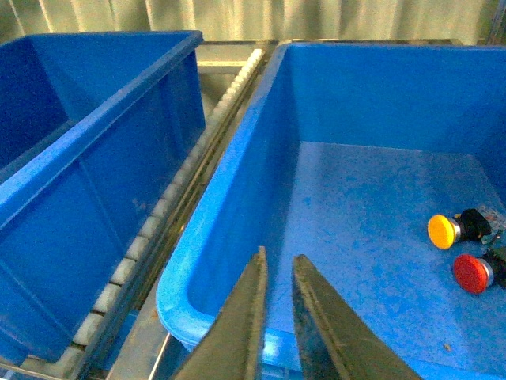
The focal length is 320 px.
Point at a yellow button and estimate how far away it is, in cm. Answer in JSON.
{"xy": [443, 231], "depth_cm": 35.8}
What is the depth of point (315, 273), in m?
0.086
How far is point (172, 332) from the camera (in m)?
0.141
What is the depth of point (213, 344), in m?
0.063
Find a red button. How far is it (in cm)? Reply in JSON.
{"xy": [472, 273], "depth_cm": 31.4}
